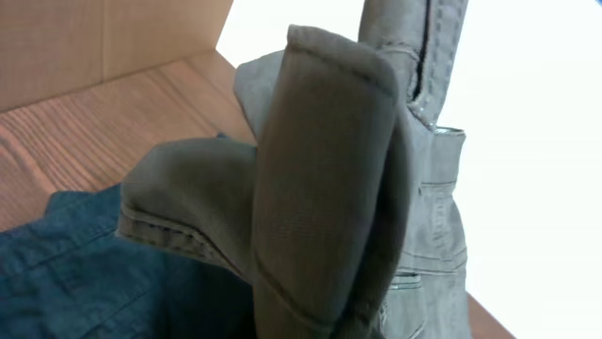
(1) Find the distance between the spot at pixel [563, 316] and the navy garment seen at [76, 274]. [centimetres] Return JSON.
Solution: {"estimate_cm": 64.5}
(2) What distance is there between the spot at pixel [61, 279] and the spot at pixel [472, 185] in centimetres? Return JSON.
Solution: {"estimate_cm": 48.4}
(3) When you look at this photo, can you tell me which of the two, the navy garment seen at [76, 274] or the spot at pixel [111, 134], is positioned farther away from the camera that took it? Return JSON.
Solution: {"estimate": "spot at pixel [111, 134]"}
